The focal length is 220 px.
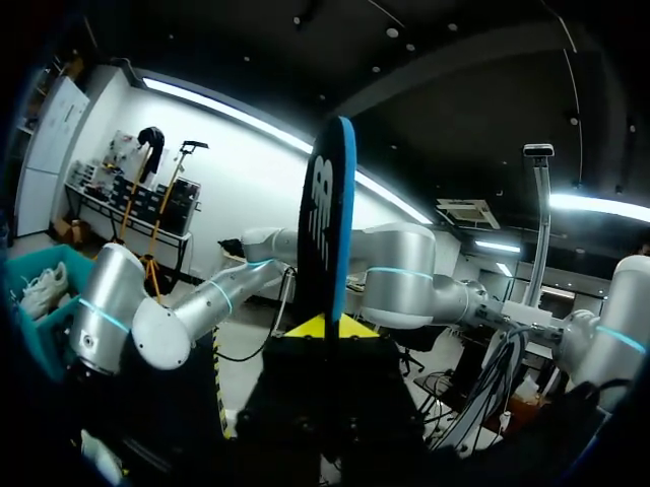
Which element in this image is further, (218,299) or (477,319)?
(477,319)

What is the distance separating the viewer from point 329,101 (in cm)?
259.2

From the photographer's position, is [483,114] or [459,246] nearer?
[483,114]

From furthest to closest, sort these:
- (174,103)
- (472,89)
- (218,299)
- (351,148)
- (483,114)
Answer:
(174,103) > (483,114) > (472,89) > (218,299) > (351,148)

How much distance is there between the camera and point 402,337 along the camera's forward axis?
2534mm

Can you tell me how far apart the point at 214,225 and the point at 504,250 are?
20.011 feet

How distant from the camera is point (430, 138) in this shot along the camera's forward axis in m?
2.513

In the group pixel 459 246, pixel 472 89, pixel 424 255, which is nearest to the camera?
pixel 424 255

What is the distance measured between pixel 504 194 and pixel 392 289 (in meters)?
3.652

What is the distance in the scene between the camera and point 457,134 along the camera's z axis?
84.04 inches

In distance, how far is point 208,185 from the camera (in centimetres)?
259.0

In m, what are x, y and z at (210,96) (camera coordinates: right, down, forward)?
(-1.655, -1.990, 2.156)

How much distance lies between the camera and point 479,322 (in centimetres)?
45.3

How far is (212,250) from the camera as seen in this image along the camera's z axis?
2.705m

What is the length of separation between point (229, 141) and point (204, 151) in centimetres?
39.3

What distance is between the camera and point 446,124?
2085 mm

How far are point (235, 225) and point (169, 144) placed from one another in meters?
1.650

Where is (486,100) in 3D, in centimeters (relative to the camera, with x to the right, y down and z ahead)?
(160.7, -140.9, 137.6)

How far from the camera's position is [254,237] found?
535mm

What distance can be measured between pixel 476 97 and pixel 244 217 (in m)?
3.280

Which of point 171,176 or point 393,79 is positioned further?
point 171,176

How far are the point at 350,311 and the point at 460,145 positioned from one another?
133.61 inches

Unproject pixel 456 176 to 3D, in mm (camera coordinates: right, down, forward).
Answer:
(2116, -1050, 2999)
